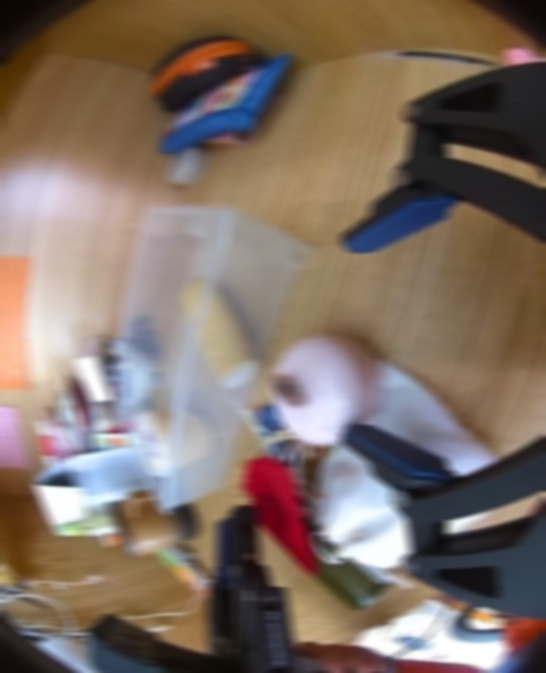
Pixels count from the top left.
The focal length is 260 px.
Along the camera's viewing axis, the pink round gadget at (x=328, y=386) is 119 millimetres out.
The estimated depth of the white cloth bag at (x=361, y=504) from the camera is 104 millimetres.
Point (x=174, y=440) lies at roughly 162 millimetres from the camera.
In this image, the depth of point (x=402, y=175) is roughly 65 millimetres.
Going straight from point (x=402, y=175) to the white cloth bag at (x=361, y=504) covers 140 millimetres.
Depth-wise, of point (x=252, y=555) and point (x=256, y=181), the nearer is point (x=252, y=555).
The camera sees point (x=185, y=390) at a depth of 153 millimetres.
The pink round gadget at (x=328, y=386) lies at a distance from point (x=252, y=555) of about 117 millimetres.
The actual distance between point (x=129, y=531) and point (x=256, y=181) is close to 429 millimetres.
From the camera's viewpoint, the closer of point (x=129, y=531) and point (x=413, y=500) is point (x=413, y=500).
